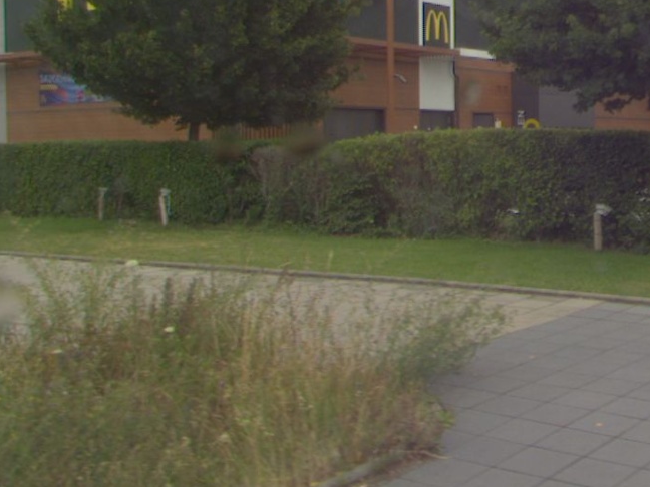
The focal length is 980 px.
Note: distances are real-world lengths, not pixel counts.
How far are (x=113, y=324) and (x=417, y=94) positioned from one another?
23.8 metres

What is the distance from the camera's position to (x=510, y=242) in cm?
1254

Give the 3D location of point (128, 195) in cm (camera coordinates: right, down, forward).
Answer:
(-343, -87, 1936)

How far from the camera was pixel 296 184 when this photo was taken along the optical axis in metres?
15.9

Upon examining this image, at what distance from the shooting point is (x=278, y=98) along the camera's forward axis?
17875mm

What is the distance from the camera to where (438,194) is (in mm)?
13751

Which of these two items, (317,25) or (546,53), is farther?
(317,25)

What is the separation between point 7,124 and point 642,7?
28.0 meters

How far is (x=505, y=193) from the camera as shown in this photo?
41.8 feet

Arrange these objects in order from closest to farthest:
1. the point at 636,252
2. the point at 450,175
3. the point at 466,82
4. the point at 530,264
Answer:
1. the point at 530,264
2. the point at 636,252
3. the point at 450,175
4. the point at 466,82

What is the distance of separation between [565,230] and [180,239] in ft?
17.4

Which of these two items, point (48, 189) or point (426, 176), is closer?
point (426, 176)

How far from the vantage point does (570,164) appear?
1200 cm

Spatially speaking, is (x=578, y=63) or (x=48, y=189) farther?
(x=48, y=189)

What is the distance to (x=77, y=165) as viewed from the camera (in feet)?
65.2

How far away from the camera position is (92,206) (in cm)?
1979

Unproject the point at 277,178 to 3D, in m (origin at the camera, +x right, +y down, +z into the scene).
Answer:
(-0.70, -0.98, 16.03)

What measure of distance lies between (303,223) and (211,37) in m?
3.62

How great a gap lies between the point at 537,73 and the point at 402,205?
423 cm

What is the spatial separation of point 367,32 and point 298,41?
10608 mm

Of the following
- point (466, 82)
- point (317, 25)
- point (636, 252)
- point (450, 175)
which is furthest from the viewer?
point (466, 82)

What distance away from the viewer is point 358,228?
14902mm

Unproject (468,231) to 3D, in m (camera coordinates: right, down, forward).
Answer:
(1.96, -0.13, 13.50)
